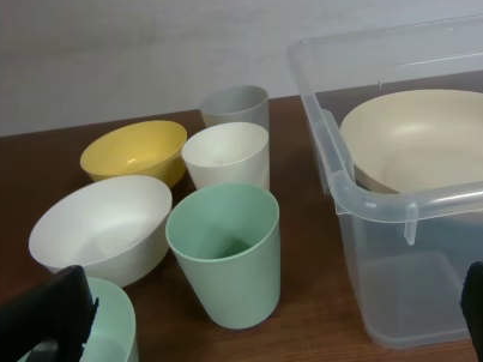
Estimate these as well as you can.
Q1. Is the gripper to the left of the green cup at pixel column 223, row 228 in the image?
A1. no

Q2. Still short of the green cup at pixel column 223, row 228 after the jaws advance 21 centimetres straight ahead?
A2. no

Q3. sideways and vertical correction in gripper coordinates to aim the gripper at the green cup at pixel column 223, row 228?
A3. 4.4 centimetres left, 11.3 centimetres down

